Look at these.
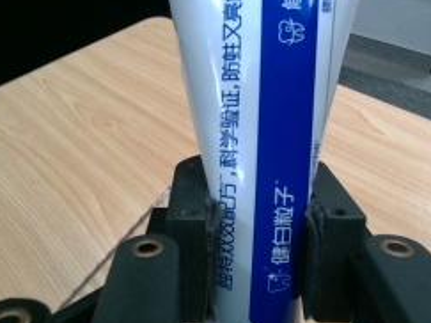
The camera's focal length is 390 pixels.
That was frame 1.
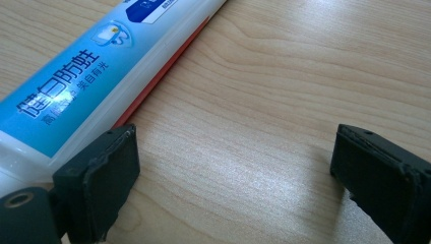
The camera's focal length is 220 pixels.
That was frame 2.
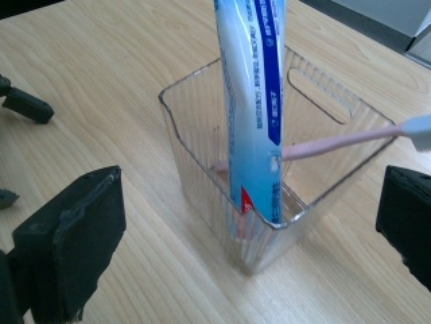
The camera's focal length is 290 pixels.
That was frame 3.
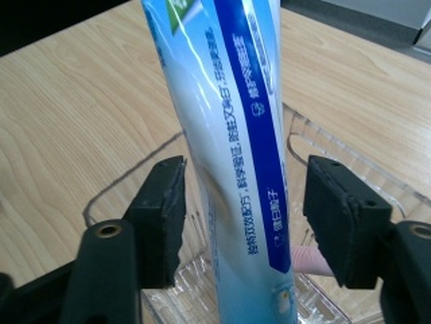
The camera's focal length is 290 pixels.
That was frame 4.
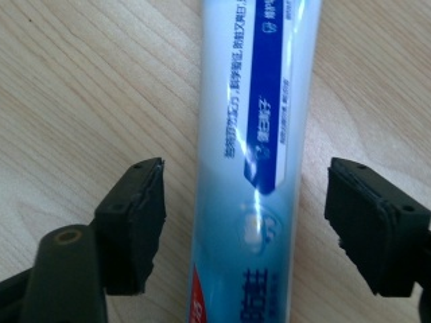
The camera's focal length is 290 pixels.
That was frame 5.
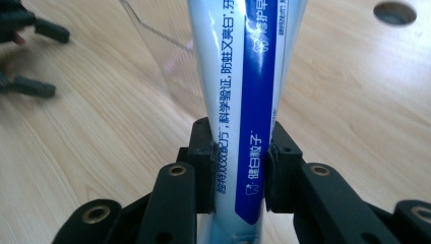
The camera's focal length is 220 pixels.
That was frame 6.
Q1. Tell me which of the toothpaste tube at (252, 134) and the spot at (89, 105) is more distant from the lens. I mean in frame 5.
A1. The spot at (89, 105).

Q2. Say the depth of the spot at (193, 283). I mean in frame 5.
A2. 10.6 centimeters.

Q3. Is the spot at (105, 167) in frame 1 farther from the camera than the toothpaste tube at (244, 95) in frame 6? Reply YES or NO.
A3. YES.

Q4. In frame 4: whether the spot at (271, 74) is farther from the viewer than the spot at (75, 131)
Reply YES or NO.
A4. NO.

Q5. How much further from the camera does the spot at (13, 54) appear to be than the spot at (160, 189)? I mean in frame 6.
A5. 26.8 centimeters.

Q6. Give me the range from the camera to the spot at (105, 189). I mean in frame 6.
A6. 22.6 centimeters.

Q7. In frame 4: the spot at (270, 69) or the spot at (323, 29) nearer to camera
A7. The spot at (270, 69).

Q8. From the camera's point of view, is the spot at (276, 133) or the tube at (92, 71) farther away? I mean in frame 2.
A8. The spot at (276, 133).

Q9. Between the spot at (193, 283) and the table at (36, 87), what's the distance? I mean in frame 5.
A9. 11.6 centimeters.

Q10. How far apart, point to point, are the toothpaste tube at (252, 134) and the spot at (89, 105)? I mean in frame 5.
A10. 8.3 centimeters.

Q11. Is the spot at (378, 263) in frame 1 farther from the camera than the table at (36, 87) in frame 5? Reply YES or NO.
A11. NO.

